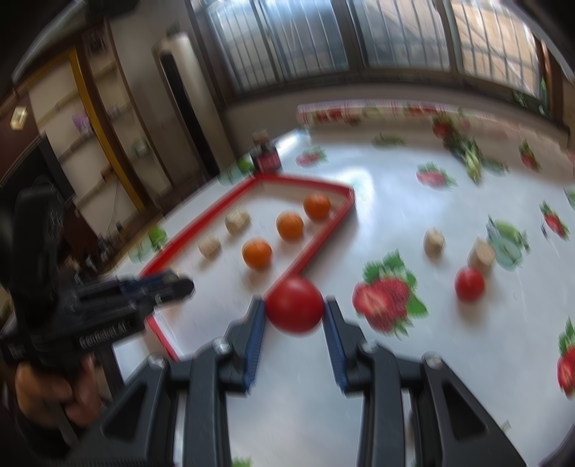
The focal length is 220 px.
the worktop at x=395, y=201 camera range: 29.5 cm
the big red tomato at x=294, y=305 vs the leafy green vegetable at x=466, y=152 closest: the big red tomato
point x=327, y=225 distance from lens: 24.8 cm
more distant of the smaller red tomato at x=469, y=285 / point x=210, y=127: point x=210, y=127
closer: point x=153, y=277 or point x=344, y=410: point x=344, y=410
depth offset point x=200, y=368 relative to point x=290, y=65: -128.2 cm
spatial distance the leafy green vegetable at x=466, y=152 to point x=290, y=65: 168.2 cm
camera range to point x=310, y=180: 33.5 cm
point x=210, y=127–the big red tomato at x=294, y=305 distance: 205.5 cm
